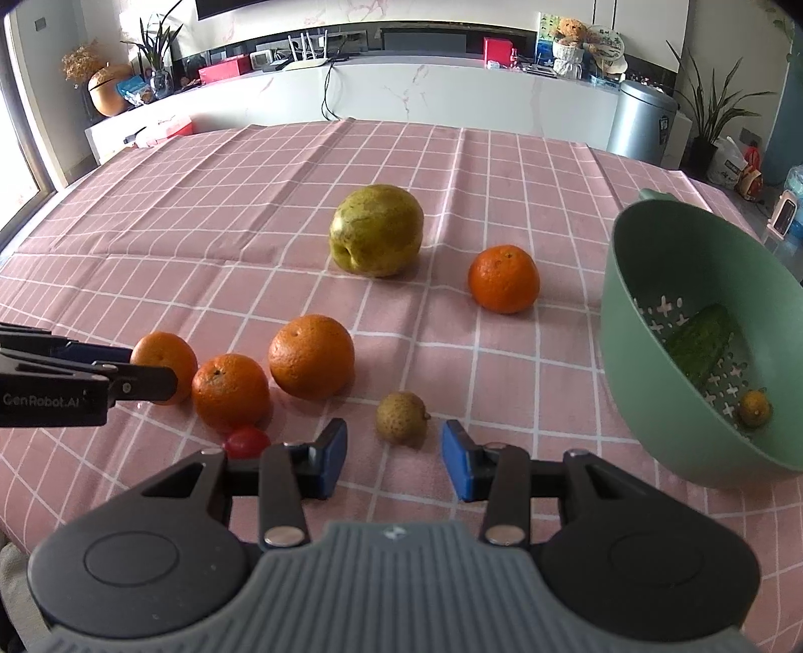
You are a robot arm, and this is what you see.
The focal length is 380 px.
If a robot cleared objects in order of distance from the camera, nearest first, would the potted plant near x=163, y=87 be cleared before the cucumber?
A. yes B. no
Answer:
B. no
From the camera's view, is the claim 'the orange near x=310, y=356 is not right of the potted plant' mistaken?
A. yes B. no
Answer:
A. yes
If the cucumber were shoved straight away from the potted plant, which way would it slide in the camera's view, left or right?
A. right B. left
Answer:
A. right
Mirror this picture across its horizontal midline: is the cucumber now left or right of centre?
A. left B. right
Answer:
B. right
